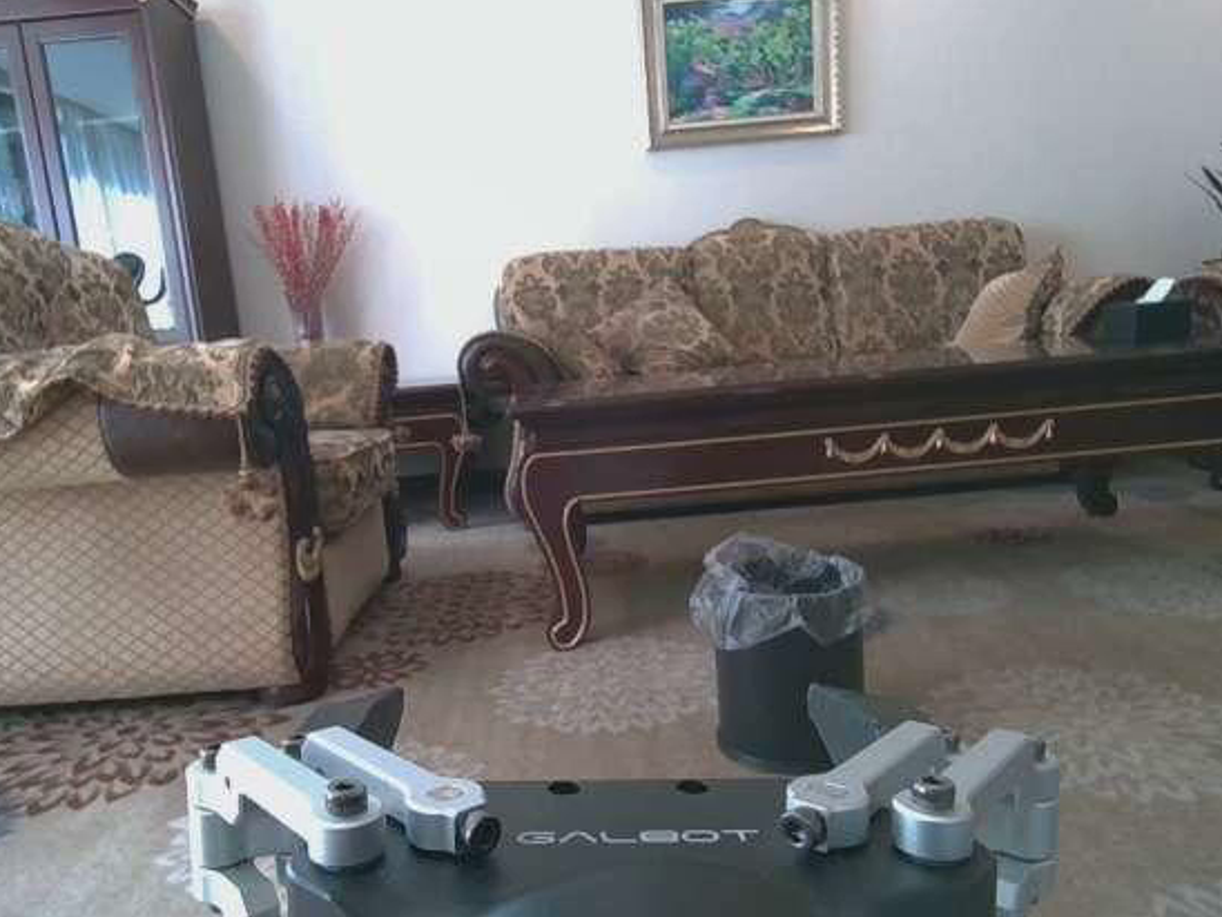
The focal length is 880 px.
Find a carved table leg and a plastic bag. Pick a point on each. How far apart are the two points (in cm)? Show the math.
Carved table leg: pixel (1091, 478), depth ≈ 246.6 cm
Plastic bag: pixel (745, 590), depth ≈ 123.4 cm
Offset in the image plane ≈ 124.7 cm
Depth offset = 246.6 − 123.4 = 123.2 cm
Total distance = √(offset in the image plane² + depth offset²) = √(124.7² + 123.2²) = 175.3 cm
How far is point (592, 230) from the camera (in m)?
3.706
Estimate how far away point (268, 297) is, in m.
3.754
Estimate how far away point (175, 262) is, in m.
3.315
